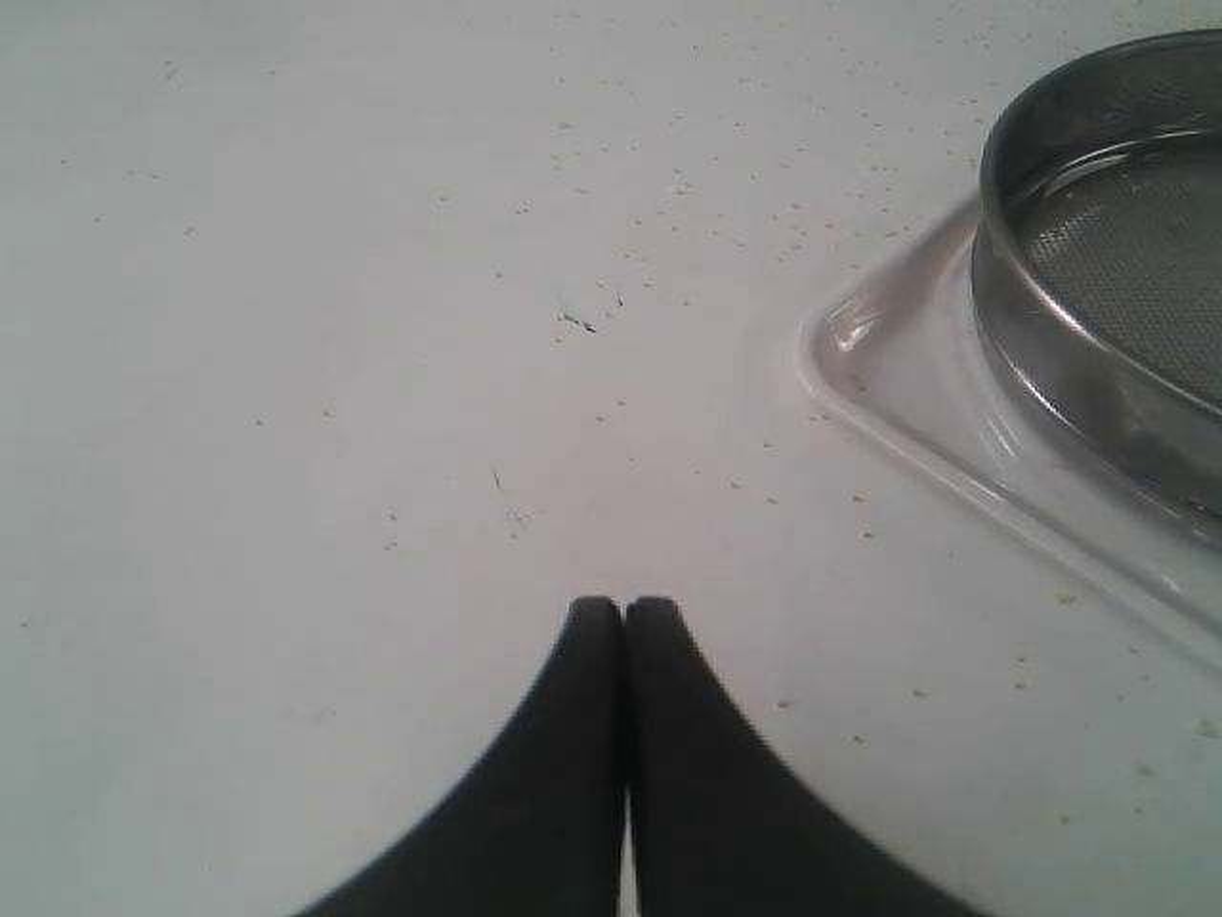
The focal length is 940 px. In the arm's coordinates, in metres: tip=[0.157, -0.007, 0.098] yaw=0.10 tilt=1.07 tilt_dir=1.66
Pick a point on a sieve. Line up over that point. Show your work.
Sieve: at (1096, 253)
Going straight down, the gripper lands at: (607, 894)
Error right in the image ≈ 0.164 m
Error up in the image ≈ 0.197 m
Image right, in the arm's axes = (cos(yaw), sin(yaw)) = (cos(0.10), sin(0.10)) = (0.995, 0.100)
Image up, in the arm's axes = (-sin(yaw), cos(yaw)) = (-0.100, 0.995)
Move = error right × image right + error up × image up = 0.164 × (0.995, 0.100) + 0.197 × (-0.100, 0.995) = (0.143, 0.212) m
Goal = tip + move = (0.157, -0.007) + (0.143, 0.212) = (0.300, 0.205) m
Distance to move = √(0.143² + 0.212²) = 0.256 m
Already lined up (within 0.02 m)? 0.256 ≥ 0.02, so no
